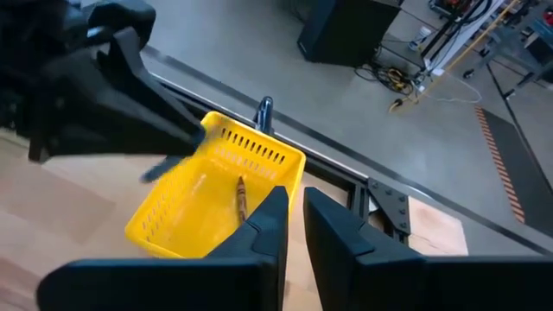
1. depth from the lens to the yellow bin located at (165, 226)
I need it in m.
0.252m
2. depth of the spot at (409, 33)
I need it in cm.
295.8cm
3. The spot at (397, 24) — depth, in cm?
301.5cm
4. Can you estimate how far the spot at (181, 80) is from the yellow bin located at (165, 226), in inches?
59.9in
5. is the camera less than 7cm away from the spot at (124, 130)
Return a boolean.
false
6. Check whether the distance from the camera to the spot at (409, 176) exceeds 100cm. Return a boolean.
true
